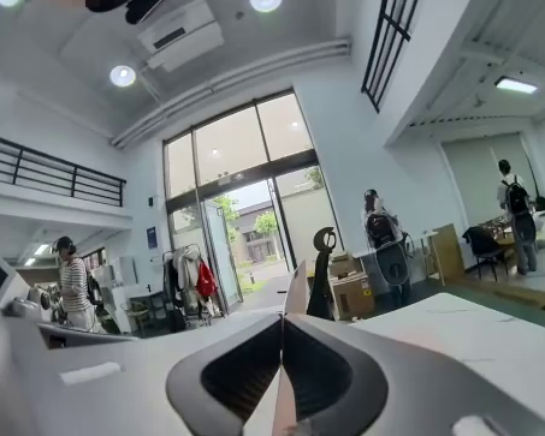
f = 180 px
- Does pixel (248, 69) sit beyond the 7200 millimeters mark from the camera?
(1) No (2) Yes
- (1) No
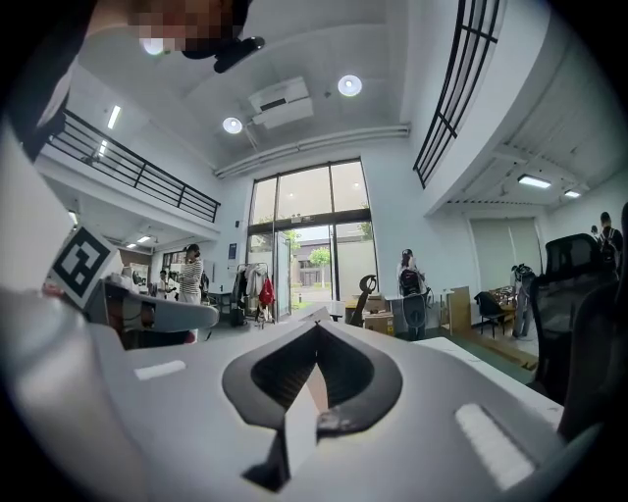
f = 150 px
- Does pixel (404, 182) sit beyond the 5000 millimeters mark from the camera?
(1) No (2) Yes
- (1) No
